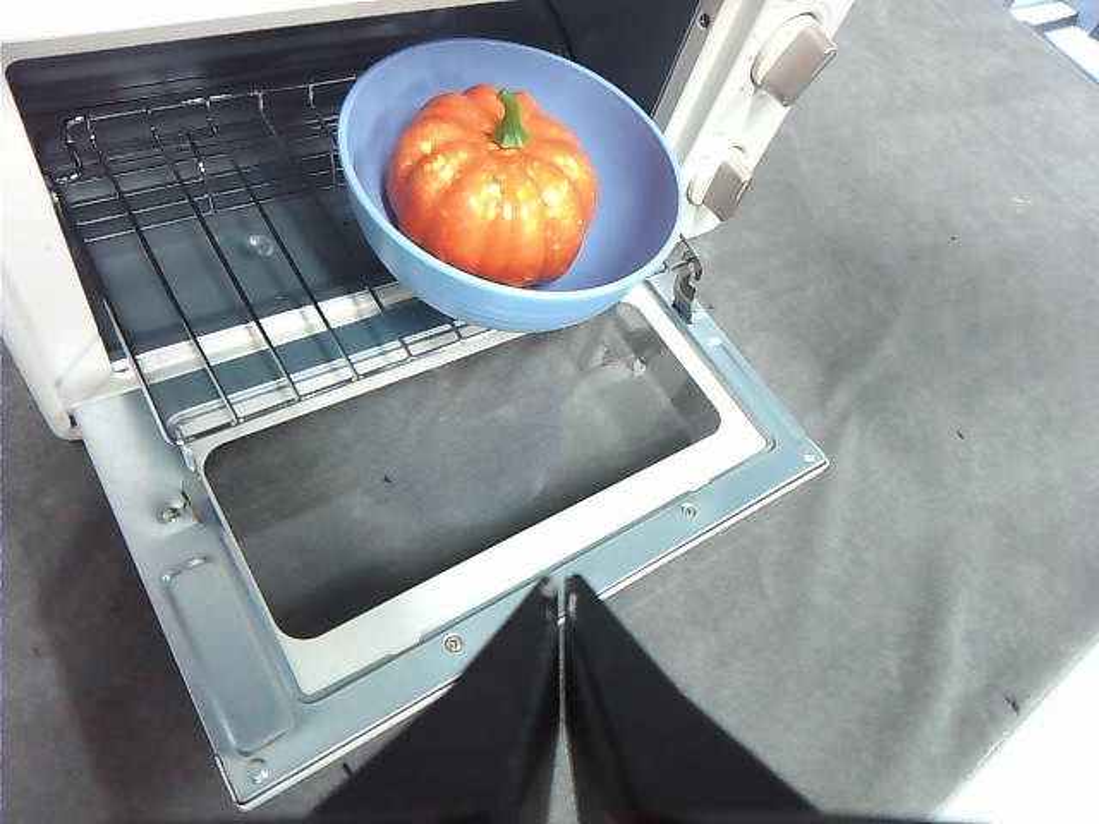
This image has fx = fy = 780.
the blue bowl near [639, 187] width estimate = 13.9 cm
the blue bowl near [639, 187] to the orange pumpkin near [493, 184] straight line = 7.9 cm
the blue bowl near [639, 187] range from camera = 34.9 cm
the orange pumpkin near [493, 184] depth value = 29.9 cm
